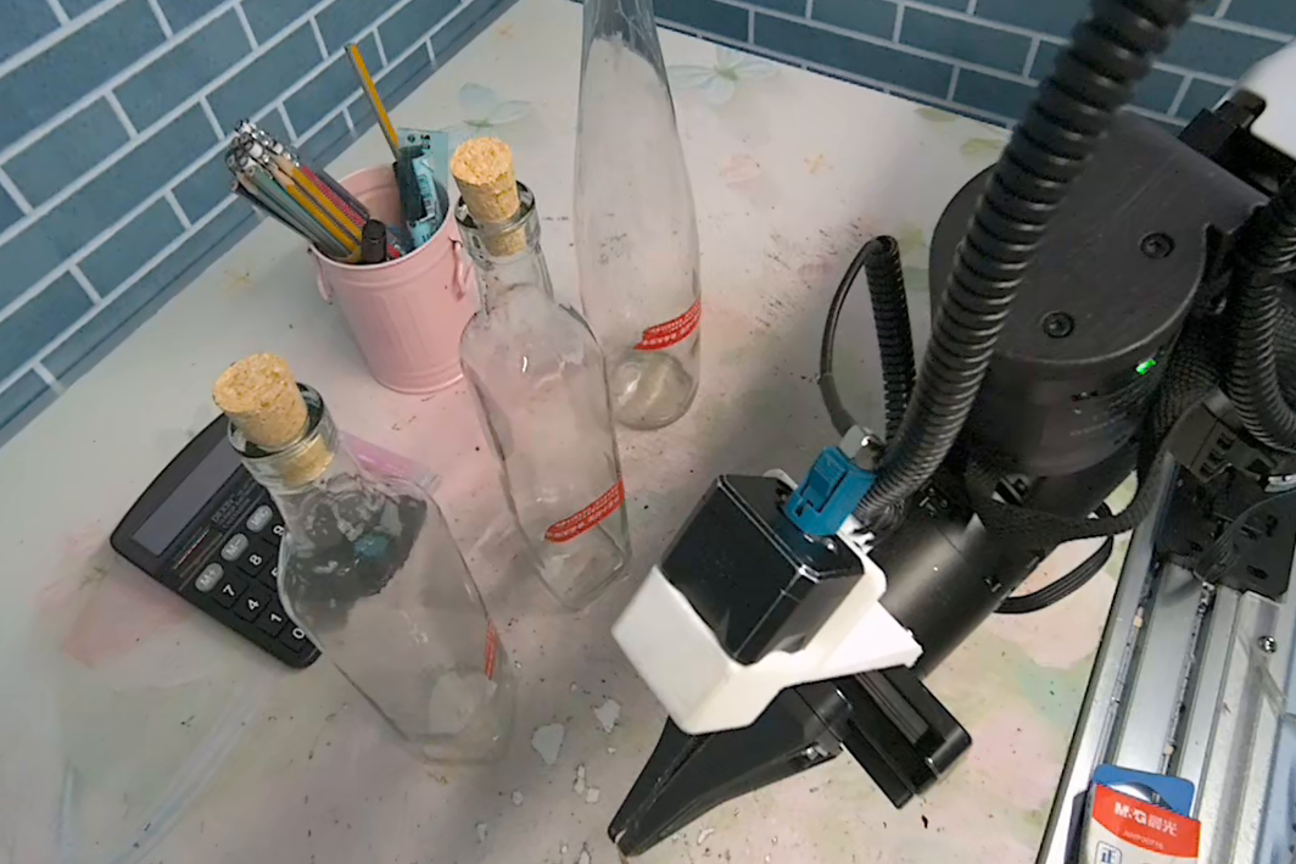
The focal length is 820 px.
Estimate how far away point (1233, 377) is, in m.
0.190
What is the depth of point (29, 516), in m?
0.550
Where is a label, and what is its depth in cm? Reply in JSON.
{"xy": [607, 506], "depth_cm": 43.8}
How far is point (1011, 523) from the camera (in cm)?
23.3
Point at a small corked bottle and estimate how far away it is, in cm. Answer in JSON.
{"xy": [525, 354], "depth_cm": 35.0}
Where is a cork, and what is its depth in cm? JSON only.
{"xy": [485, 161], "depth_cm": 28.8}
